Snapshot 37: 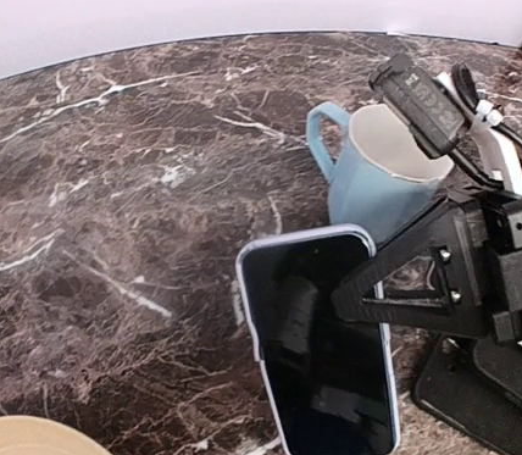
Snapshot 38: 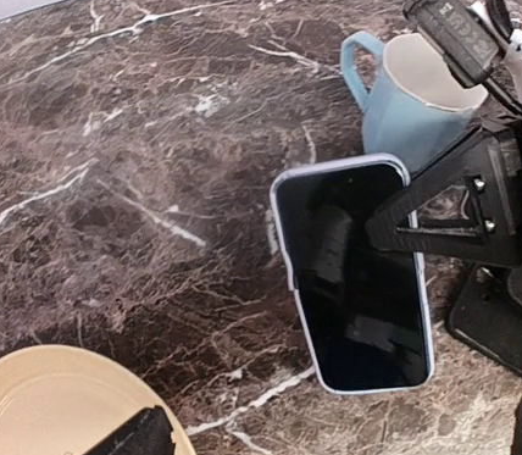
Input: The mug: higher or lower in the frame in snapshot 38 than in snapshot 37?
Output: Higher
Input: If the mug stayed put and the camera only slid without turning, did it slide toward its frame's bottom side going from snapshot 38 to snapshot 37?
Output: No
